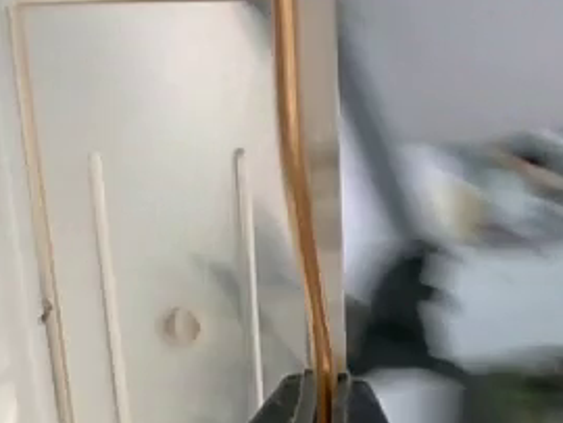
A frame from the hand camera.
[request] Roughly how far is point column 11, row 355 from point column 42, row 155 in the actual scene, in cm? Answer in JSON.
[reply] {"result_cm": 4.6}
[request] Please tell me the depth of point column 459, row 61 as seen from the camera. [cm] Answer in JSON.
[reply] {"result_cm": 90.5}
[request] Can you estimate how far point column 393, row 311 is from point column 459, row 61, in cm? Answer in JSON.
[reply] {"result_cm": 46.2}
[request] Camera-to-point column 11, row 355 range, in cm? Answer in JSON.
[reply] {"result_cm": 18.9}
[request] In terms of distance from the camera, does point column 393, row 311 exceed point column 213, row 399? Answer in JSON.
[reply] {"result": true}
[request] I'd like to know the distance between point column 261, row 307 and point column 194, row 28. [cm] Answer in JSON.
[reply] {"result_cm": 5.9}
[request] What distance is point column 194, row 28 from the camera at, in cm? Answer in JSON.
[reply] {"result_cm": 16.8}
[request] I'd like the distance from the camera to point column 261, row 307. [cm] Answer in JSON.
[reply] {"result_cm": 17.6}
